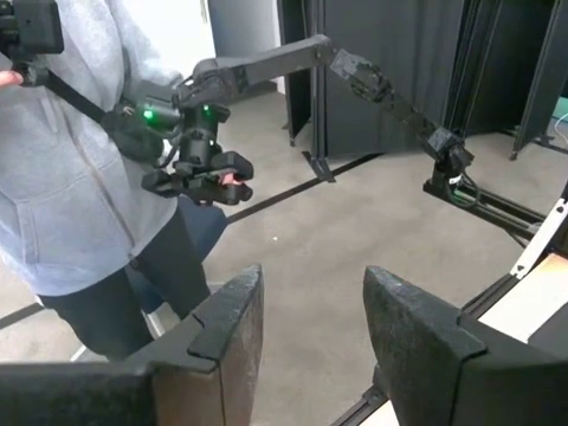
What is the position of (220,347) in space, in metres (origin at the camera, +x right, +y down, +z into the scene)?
(-0.010, 0.022, 0.062)

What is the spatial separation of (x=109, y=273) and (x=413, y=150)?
2469 mm

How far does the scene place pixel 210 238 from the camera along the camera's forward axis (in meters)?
1.393

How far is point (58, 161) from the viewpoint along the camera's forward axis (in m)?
0.557

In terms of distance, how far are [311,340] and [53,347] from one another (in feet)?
3.493

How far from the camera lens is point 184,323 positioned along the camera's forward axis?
2.75 inches

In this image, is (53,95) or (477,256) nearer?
(53,95)

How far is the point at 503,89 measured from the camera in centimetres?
259.0

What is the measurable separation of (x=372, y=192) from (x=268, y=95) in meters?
1.994

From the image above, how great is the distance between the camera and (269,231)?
2132mm

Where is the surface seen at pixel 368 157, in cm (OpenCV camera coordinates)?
(60.4, -39.2, 273.9)

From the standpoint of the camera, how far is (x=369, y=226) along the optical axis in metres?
2.112

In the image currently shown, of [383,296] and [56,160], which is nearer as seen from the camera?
[383,296]

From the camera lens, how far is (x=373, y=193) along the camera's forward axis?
2.370m

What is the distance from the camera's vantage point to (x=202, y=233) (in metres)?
1.361

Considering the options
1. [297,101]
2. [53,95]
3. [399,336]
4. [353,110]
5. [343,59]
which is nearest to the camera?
[399,336]

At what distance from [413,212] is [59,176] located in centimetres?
194.2

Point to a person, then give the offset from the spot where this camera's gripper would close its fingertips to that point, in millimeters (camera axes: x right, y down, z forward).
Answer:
(39, 166), offset (-361, -86, 435)
